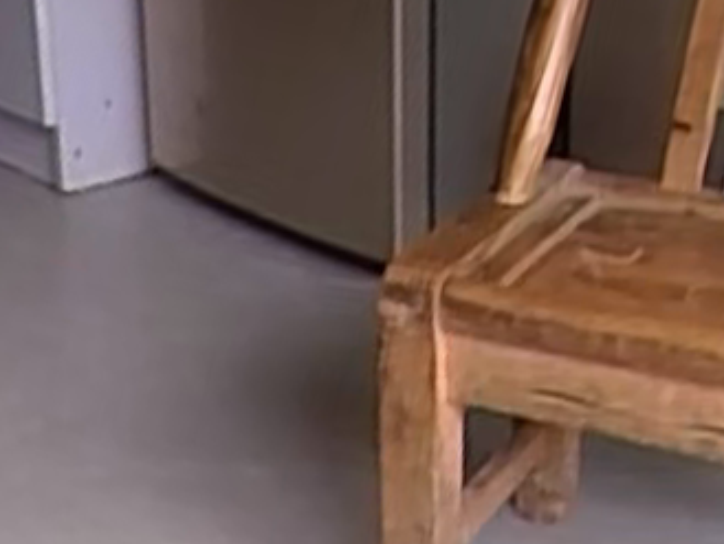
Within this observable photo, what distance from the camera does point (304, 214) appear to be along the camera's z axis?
2.085m

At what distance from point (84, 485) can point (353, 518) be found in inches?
10.94

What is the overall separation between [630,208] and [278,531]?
0.428 m

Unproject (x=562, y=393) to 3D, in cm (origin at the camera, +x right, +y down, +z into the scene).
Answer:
(13.1, 7.9, 113.5)

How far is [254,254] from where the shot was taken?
2.014 metres

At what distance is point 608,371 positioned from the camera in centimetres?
110.3

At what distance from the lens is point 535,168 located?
127.9 cm

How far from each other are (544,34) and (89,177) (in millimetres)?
1212

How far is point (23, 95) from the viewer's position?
90.57 inches

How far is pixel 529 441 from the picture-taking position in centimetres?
134.8

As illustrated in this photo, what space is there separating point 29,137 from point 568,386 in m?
1.375

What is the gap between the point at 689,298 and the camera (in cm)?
113.3

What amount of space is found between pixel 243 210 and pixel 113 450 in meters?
0.537

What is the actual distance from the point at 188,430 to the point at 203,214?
0.541 metres

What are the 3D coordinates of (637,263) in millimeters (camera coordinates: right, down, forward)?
(191, -6, 1200)

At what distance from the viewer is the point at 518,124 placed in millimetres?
1218

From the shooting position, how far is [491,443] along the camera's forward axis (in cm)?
139.8

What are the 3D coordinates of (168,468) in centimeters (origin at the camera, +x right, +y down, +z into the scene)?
(-18.1, 18.3, 161.7)
